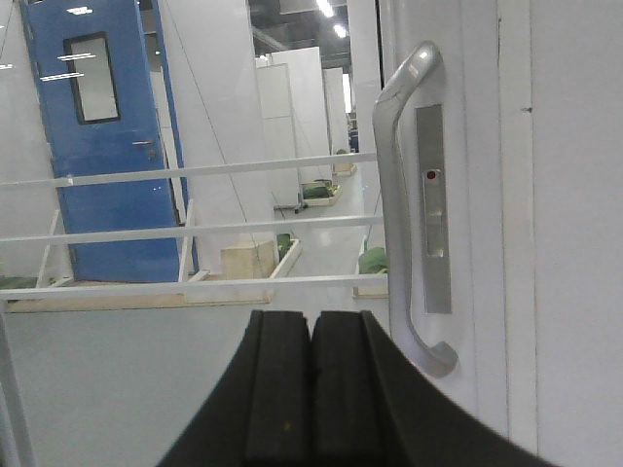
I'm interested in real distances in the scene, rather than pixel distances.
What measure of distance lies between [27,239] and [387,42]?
1.679ft

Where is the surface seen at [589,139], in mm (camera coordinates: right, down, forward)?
(265, -74, 460)

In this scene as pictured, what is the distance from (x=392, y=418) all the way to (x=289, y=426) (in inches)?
0.64

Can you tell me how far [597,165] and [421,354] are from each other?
0.827ft

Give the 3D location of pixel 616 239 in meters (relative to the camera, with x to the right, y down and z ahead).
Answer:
(0.301, 0.022, 0.476)

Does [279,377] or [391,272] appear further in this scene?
[391,272]

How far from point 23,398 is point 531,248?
71.3 centimetres

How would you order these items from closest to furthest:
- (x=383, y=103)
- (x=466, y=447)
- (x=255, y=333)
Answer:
1. (x=466, y=447)
2. (x=255, y=333)
3. (x=383, y=103)

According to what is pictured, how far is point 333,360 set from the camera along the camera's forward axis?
0.096 meters

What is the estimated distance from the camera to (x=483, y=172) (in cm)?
47.4

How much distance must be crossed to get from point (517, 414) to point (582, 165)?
28.2 cm

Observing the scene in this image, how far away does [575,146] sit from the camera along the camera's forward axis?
1.520 ft

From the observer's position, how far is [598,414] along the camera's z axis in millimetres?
528

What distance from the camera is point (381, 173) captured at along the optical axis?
0.455m

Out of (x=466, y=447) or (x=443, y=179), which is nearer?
(x=466, y=447)

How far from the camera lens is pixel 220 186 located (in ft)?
1.815

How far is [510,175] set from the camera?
47.5 cm

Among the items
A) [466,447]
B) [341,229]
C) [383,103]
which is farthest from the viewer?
[341,229]

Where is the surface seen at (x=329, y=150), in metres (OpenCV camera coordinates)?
(0.022, -0.072, 0.513)

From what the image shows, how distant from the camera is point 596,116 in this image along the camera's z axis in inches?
17.90

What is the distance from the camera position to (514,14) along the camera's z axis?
445mm

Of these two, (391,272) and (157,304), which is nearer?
(391,272)

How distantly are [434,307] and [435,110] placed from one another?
0.205m
